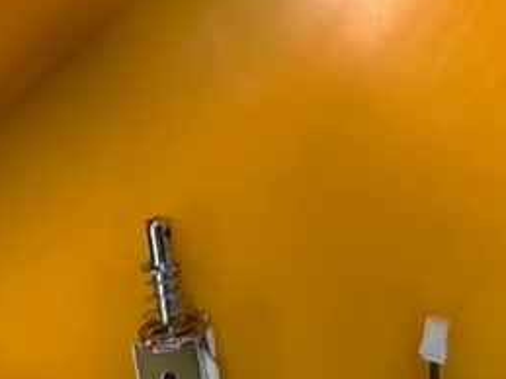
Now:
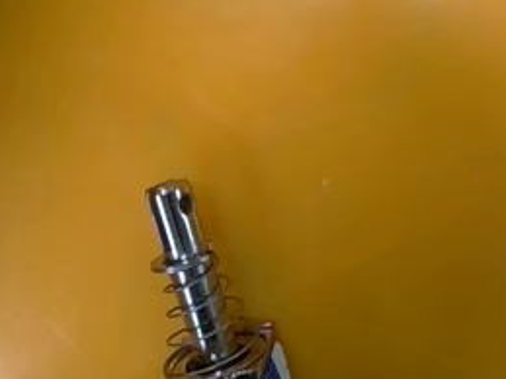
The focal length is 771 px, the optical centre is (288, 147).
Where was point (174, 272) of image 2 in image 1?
[155, 274]
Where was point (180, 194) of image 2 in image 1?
[165, 227]
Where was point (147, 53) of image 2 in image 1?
[156, 135]
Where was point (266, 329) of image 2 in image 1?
[205, 317]
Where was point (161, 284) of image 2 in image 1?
[145, 279]
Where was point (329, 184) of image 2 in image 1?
[257, 232]
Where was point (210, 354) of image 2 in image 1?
[168, 327]
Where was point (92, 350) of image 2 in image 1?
[90, 317]
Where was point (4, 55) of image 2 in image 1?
[64, 122]
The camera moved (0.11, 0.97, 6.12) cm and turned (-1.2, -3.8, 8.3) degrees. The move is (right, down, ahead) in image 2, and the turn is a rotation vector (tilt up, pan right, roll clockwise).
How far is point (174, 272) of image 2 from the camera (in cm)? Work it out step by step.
In image 1: (155, 274)
Lens distortion: small
Corrected for the turn = (155, 274) rotated by (1.2, 3.8, -8.3) degrees = (226, 270)
Parallax in x = 226 - 174 = 52 px
Pixels from centre = 226 - 288 = -62 px
Depth = (focal length × move right - pixels from centre × move ahead) / parallax = (771 × 0.11 - (-62) × 6.12) / 52 = (84.81 - (-379.44)) / 52 = 464.25 / 52 = 8.9 cm
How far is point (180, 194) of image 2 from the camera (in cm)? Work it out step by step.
In image 1: (165, 227)
Lens distortion: small
Corrected for the turn = (165, 227) rotated by (1.2, 3.8, -8.3) degrees = (228, 223)
Parallax in x = 228 - 180 = 48 px
Pixels from centre = 228 - 288 = -60 px
Depth = (focal length × move right - pixels from centre × move ahead) / parallax = (771 × 0.11 - (-60) × 6.12) / 48 = (84.81 - (-367.2)) / 48 = 452.01 / 48 = 9.4 cm
